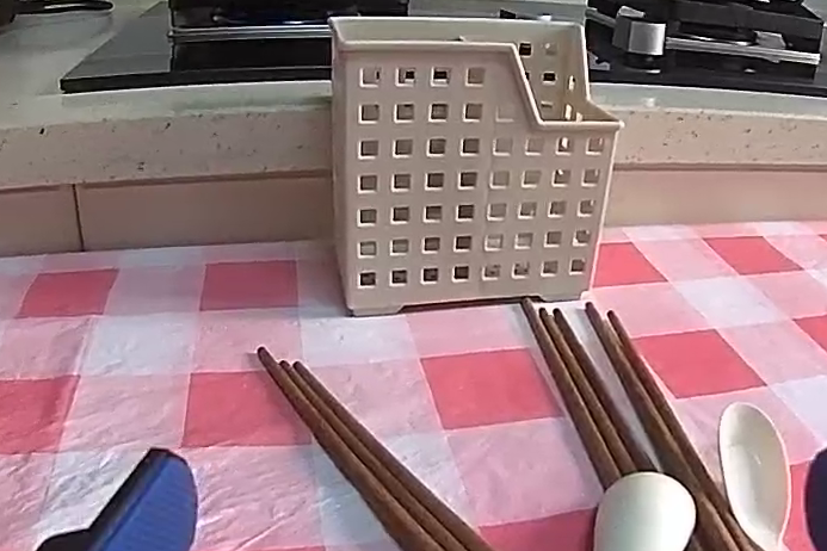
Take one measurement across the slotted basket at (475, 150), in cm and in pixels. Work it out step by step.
True span ≈ 14.1 cm
Opposite edges: (334, 166), (612, 161)
Span in the image = √((612 − 334)² + (166 − 161)²) = 278 px
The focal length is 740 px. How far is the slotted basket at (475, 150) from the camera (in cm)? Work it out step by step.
Depth = focal length × true span ÷ span in the image = 740 × 14.1 ÷ 278 = 37.5 cm
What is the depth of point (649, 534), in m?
0.23
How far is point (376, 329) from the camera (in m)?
0.38
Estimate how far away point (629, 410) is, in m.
0.33
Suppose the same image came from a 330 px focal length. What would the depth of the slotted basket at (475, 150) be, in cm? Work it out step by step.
Depth = focal length × true span ÷ span in the image = 330 × 14.1 ÷ 278 = 16.7 cm
